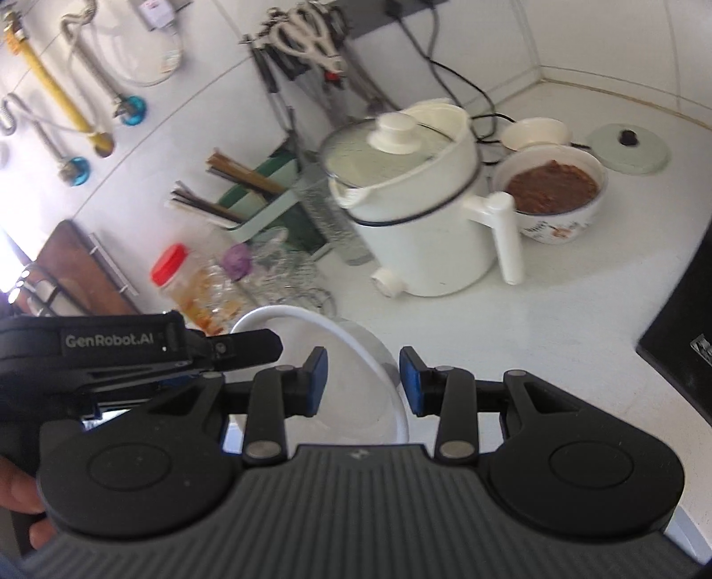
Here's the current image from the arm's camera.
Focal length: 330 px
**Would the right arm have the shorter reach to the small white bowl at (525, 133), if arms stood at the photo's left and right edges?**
Yes.

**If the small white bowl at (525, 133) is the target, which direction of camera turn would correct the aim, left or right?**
Right.

